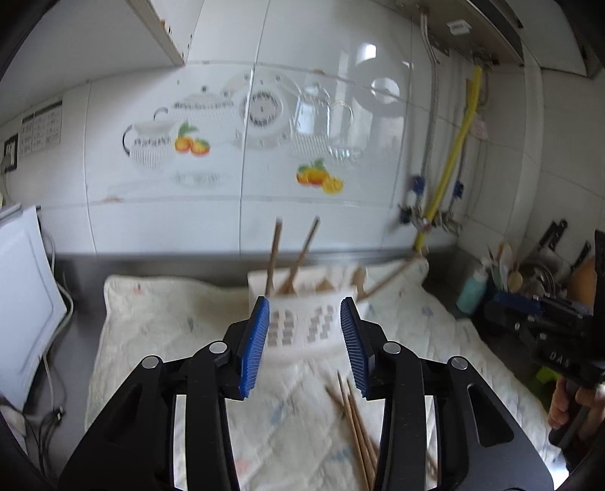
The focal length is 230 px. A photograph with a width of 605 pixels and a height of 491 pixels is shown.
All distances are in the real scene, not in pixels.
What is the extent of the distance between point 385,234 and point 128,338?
1.977 ft

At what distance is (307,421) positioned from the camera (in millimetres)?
252

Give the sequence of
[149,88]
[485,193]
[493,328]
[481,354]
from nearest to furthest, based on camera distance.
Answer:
[149,88], [481,354], [493,328], [485,193]

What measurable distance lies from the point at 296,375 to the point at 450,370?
12.59 inches

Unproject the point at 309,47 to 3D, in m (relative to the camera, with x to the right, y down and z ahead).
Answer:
(0.008, -0.364, 0.317)

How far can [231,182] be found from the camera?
0.39m

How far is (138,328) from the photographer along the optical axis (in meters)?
0.34

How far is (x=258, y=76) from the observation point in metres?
0.32

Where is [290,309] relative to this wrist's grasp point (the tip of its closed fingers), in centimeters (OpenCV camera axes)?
(-2.0, 5.2, 17.1)

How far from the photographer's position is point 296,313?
1.013 feet

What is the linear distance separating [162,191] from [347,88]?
39.8cm

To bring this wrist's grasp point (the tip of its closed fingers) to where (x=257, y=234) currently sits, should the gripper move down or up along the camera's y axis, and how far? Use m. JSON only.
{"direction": "up", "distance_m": 0.054}

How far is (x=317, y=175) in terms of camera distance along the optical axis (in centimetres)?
43.4

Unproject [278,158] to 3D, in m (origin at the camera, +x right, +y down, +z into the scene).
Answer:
(-0.049, -0.155, 0.398)

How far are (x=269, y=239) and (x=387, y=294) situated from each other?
1.076 ft

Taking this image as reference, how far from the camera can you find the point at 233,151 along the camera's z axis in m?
0.37

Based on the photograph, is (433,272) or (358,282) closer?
(358,282)

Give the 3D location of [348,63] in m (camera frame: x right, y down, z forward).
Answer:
(0.084, -0.353, 0.348)

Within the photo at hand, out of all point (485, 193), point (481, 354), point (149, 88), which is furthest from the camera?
point (485, 193)

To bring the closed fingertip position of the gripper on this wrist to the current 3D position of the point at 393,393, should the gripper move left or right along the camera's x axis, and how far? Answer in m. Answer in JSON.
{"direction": "right", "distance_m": 0.027}

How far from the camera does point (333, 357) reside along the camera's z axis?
37.0cm

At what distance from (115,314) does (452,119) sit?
0.92 metres

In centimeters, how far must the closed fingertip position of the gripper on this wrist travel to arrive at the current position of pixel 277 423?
23.9

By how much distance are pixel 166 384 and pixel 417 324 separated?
1.715ft

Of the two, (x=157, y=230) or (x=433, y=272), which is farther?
(x=433, y=272)

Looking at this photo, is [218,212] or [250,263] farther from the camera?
[250,263]

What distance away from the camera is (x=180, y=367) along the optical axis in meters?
0.07
